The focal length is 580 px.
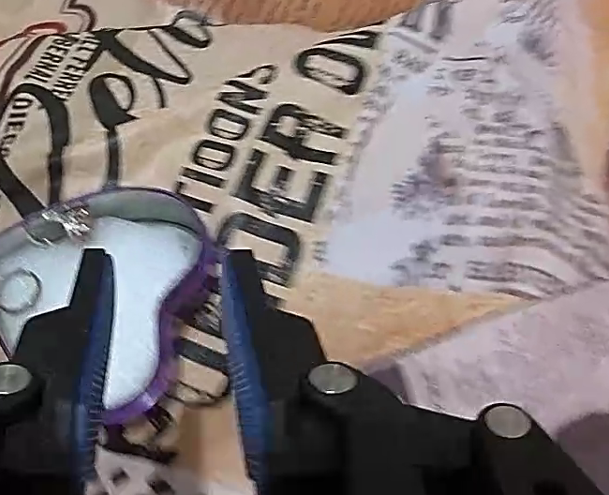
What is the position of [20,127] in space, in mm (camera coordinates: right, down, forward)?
(-151, -62, 277)

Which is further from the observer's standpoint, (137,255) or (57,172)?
(57,172)

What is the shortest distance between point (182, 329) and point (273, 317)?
0.150 m

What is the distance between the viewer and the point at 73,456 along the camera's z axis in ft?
0.229

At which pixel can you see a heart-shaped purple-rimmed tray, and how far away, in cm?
(187, 248), 23.7 cm

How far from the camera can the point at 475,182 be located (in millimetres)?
274

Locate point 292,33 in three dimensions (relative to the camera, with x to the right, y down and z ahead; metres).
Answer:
(-0.005, -0.153, 0.398)

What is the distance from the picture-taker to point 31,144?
273 mm

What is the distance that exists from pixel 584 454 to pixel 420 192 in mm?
146

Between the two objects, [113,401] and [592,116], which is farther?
[592,116]

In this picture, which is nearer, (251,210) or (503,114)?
(251,210)

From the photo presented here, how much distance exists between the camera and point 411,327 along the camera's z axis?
0.231 meters

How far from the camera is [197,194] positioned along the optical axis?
272mm

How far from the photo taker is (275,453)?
0.254ft

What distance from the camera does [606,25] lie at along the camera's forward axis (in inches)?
15.50

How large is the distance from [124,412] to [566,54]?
0.338 m

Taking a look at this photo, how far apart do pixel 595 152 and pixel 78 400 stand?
33.0cm

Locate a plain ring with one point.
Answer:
(21,286)

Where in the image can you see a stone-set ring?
(66, 225)

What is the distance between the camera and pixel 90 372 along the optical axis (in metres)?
0.083
